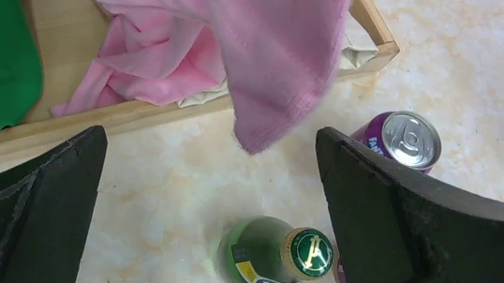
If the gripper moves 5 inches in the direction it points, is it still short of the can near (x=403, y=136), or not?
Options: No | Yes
No
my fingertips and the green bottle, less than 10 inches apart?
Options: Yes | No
Yes
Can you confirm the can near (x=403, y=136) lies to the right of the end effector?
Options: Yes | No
Yes
